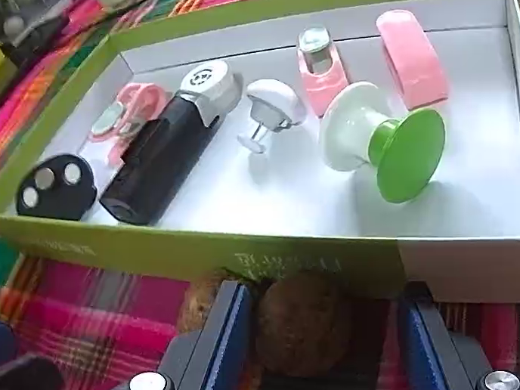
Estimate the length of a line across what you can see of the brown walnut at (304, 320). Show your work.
True size ≈ 3.0 cm
Endpoints: (303, 377), (305, 269)
Size in pixels = √((305 − 303)² + (377 − 269)²) = 108 px
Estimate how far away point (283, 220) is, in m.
0.17
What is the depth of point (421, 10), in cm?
21.3
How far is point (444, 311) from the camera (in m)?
0.13
